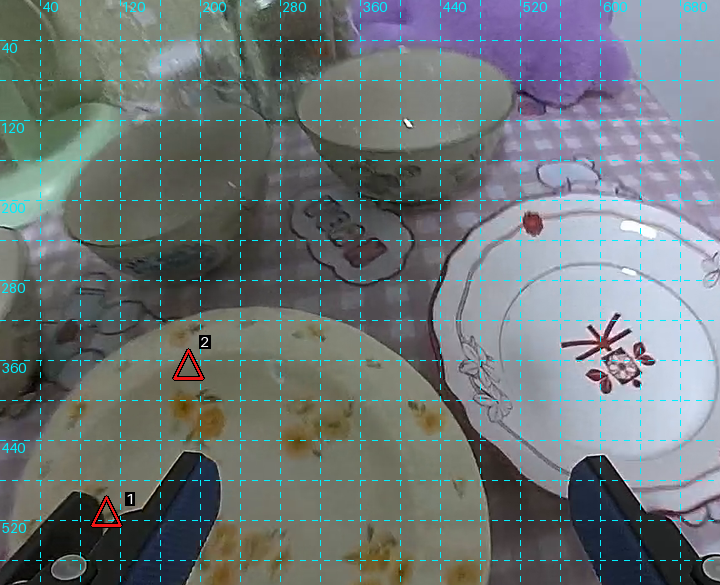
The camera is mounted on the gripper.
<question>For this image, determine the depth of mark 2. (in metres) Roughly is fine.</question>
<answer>Around 0.23 metres.</answer>
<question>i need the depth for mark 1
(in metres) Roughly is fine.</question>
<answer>I'd say 0.20 metres.</answer>
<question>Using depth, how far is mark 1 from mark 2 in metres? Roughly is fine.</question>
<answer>It's about 0.08 metres.</answer>
